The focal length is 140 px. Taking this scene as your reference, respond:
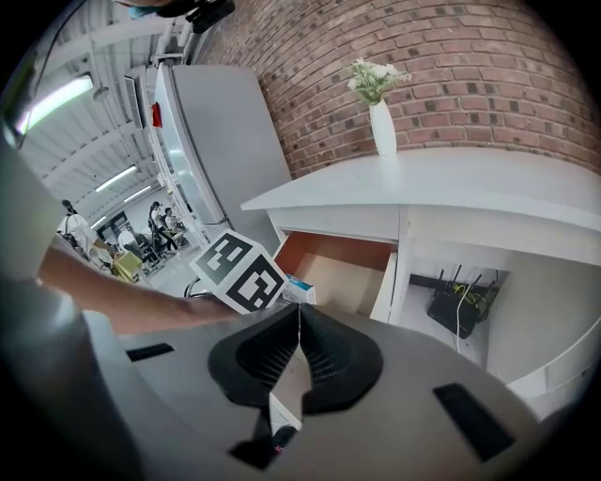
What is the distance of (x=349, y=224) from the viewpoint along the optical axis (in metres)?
0.223

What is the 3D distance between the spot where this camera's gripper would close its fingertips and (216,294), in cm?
6.6

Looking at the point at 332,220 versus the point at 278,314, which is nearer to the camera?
the point at 278,314

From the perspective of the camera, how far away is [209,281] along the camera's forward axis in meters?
0.117

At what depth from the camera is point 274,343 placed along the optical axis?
0.070m

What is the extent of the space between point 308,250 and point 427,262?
653mm

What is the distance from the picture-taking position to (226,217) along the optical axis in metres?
0.609

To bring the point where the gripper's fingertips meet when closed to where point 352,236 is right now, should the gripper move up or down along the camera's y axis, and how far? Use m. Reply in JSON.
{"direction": "up", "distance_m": 0.055}

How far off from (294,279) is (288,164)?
0.883m

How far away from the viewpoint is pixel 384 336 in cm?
5.2

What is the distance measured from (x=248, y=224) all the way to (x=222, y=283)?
625mm

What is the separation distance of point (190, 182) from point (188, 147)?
176mm

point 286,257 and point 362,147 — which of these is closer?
point 286,257

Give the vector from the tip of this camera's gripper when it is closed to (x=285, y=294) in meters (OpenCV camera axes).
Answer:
(-0.027, 0.068, 0.182)

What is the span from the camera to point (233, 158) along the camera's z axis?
1.937 feet

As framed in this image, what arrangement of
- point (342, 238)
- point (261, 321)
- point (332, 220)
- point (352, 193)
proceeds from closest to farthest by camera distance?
1. point (261, 321)
2. point (352, 193)
3. point (332, 220)
4. point (342, 238)

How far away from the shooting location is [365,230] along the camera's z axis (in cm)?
21.0

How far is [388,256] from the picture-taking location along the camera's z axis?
238 mm

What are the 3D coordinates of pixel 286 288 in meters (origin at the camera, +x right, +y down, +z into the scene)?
(-0.029, 0.105, 0.280)

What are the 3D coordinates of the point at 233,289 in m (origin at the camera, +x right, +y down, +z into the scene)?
(-0.062, 0.048, 0.119)

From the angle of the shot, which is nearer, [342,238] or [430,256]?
[342,238]

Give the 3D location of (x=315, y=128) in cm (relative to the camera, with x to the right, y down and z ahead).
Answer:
(8.2, -59.5, 65.9)

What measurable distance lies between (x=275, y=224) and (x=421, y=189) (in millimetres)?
338

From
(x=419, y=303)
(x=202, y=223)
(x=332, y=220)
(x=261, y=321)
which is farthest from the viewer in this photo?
(x=202, y=223)

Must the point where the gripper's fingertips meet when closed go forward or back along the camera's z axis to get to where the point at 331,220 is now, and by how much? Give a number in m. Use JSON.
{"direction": "forward", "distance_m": 0.136}

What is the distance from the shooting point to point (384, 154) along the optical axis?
0.412m

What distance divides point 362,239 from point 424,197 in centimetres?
14.1
